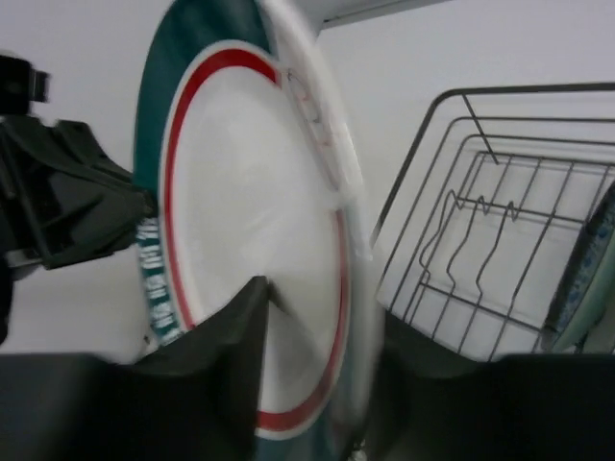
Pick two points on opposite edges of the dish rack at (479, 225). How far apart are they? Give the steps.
True size ≈ 18.4 cm
Edge pixels: (403, 163), (577, 235)
Size in the image = sqrt((577 - 403)^2 + (235 - 163)^2) = 188 px
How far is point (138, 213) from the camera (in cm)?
21.9
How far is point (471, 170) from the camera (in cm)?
46.7
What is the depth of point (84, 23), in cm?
64.8
